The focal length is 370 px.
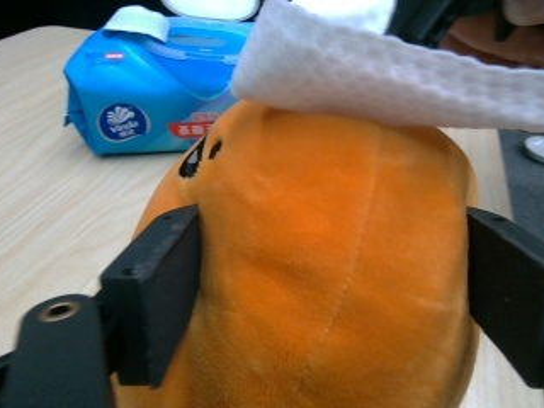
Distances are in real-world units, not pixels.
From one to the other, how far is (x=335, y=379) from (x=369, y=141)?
0.173 feet

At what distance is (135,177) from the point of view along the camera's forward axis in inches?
10.64

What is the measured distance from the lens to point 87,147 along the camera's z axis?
0.986 feet

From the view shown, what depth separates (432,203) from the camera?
0.079 m

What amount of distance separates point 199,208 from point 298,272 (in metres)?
0.031

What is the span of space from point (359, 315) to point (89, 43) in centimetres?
27.9

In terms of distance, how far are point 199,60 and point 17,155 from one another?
16.2cm

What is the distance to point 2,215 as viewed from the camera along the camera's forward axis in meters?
0.244

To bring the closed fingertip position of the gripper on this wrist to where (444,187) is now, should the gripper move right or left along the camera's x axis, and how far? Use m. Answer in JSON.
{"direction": "right", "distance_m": 0.022}

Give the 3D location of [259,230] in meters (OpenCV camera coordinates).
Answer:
(-0.003, 0.006, 0.079)

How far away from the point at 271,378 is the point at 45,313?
4.2cm

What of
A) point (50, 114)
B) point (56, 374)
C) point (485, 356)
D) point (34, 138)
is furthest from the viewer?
point (50, 114)

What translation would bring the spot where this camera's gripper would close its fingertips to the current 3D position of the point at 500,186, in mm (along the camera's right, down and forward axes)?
(150, -20, 146)

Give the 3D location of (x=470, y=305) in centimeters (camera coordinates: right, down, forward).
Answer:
(4.8, 2.4, 8.6)

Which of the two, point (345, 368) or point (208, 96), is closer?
point (345, 368)

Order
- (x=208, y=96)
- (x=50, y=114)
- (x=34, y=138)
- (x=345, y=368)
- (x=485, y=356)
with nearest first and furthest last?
(x=345, y=368), (x=485, y=356), (x=208, y=96), (x=34, y=138), (x=50, y=114)

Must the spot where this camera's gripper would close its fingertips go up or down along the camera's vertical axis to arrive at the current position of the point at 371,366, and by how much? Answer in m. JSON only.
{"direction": "down", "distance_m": 0.026}

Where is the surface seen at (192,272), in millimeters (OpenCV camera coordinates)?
(-18, 16, 85)

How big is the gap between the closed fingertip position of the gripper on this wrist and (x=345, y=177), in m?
0.037

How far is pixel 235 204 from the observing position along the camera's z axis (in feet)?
0.271

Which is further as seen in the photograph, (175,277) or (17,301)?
(17,301)

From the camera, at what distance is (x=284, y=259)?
77mm

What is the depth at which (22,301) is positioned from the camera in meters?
0.196

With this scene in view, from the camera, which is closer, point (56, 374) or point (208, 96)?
point (56, 374)

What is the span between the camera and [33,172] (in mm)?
277

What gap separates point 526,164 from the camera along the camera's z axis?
1282mm
